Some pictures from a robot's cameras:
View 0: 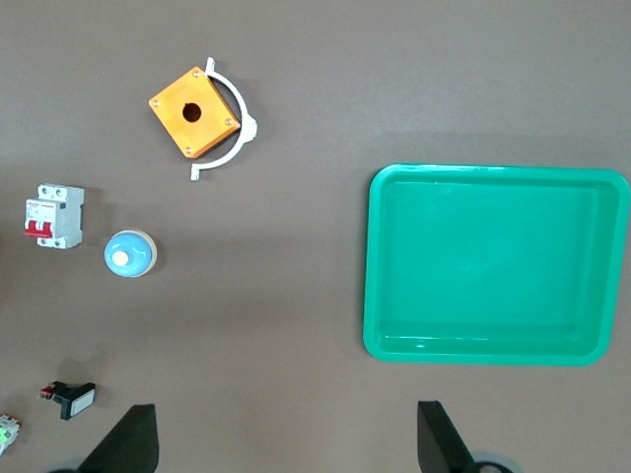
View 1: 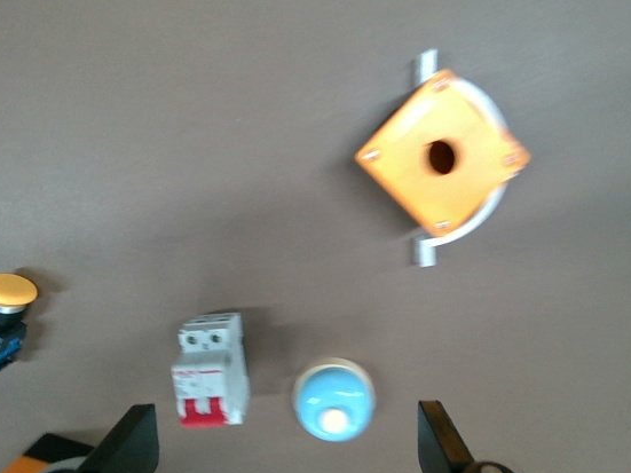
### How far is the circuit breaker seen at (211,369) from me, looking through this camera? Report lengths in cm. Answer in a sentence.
From where the picture was taken, the circuit breaker seen at (211,369) is about 30.1 cm away.

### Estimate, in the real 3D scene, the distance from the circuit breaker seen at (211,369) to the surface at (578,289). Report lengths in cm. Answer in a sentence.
As the crow flies, the circuit breaker seen at (211,369) to the surface at (578,289) is 28.9 cm.

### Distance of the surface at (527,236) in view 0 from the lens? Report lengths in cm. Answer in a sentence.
The estimated depth of the surface at (527,236) in view 0 from the camera is 59.4 cm.

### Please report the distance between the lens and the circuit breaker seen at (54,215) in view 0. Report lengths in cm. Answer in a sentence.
Measured from the camera, the circuit breaker seen at (54,215) in view 0 is 53.1 cm away.

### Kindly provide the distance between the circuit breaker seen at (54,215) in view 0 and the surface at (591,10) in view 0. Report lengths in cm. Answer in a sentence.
Taking depth into account, the circuit breaker seen at (54,215) in view 0 and the surface at (591,10) in view 0 are 70.5 cm apart.

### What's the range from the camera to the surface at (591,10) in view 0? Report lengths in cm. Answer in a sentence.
Seen from the camera, the surface at (591,10) in view 0 lies at a depth of 55.2 cm.

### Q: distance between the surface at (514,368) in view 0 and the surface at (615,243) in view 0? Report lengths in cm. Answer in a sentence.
Measured point to point, the surface at (514,368) in view 0 and the surface at (615,243) in view 0 are 21.4 cm apart.

